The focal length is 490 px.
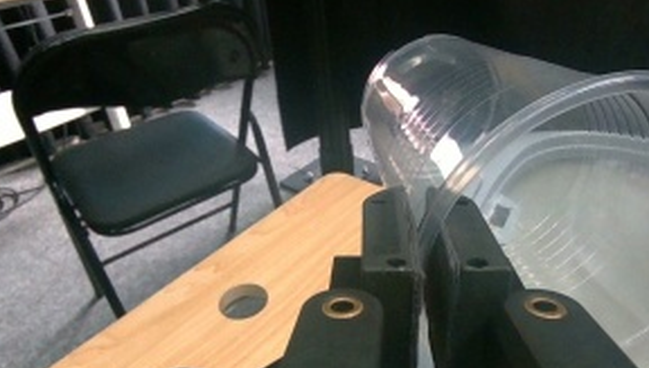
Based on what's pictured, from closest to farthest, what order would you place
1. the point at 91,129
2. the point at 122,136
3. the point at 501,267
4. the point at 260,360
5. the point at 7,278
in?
the point at 501,267 < the point at 260,360 < the point at 122,136 < the point at 7,278 < the point at 91,129

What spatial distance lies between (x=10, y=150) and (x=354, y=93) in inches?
53.61

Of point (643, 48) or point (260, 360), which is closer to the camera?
point (260, 360)

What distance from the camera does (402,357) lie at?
80mm

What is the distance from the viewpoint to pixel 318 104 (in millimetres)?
1557

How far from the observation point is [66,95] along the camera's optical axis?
2.689ft

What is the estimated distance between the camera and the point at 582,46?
3.696 feet

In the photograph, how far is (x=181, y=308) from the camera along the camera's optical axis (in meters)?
0.503

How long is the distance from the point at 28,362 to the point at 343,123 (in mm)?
1068

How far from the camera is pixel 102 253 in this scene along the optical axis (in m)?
1.476

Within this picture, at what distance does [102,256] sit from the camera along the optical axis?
4.819 ft

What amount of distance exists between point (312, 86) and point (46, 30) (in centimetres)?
97.8

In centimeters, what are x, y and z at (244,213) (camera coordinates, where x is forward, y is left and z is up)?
(164.2, 26.0, -9.9)

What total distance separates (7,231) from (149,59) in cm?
116.2

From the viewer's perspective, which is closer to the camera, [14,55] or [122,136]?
[122,136]

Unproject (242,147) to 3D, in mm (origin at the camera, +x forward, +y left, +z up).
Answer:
(1130, 182, 80)

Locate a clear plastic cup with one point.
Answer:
(569, 170)

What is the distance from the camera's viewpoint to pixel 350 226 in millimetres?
591
